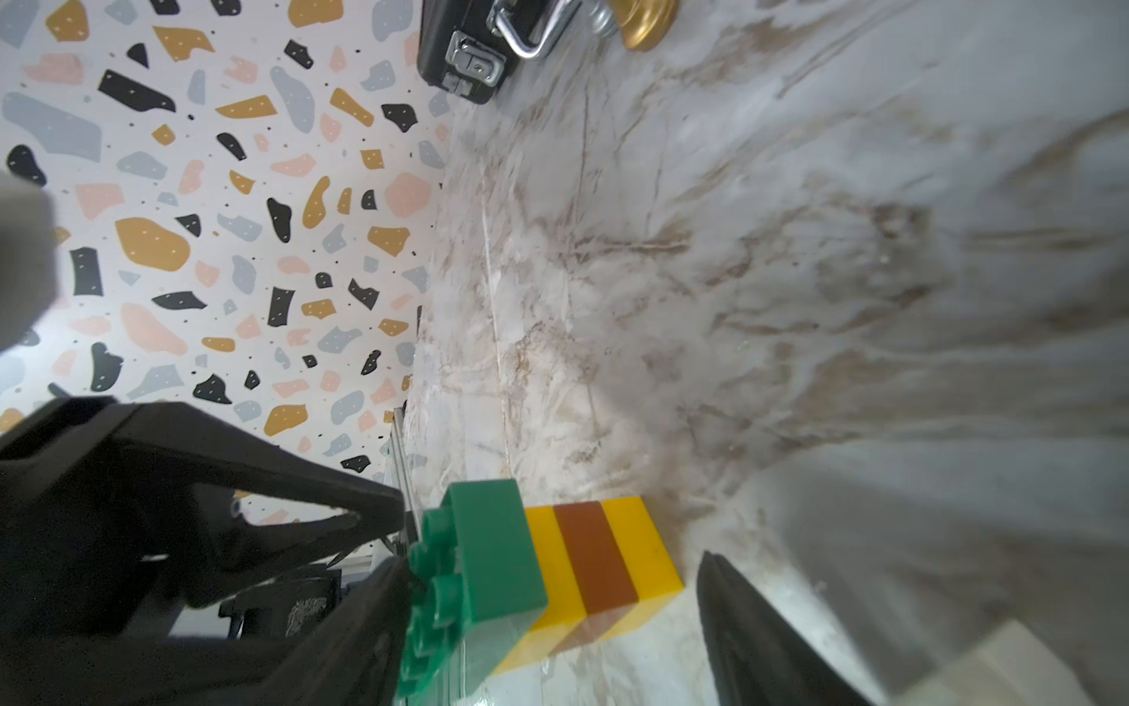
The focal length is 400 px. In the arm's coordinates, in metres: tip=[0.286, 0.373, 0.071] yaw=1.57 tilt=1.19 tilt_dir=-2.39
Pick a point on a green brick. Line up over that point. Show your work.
Green brick: pixel (495, 550)
Where the gripper would land: (558, 576)
Error right in the image ≈ -0.008 m
Error up in the image ≈ 0.005 m
Image right, in the arm's axes = (cos(yaw), sin(yaw)) = (cos(1.57), sin(1.57)) = (0.001, 1.000)
Image up, in the arm's axes = (-sin(yaw), cos(yaw)) = (-1.000, 0.001)
Move = error right · image right + error up · image up = -0.008 · (0.001, 1.000) + 0.005 · (-1.000, 0.001) = (-0.005, -0.008) m
New position = tip + move = (0.286, 0.373) + (-0.005, -0.008) = (0.281, 0.365) m
Distance to move = √((-0.005)² + (-0.008)²) = 0.009 m
Lined up already (within 0.02 m)? 0.009 < 0.02, so yes
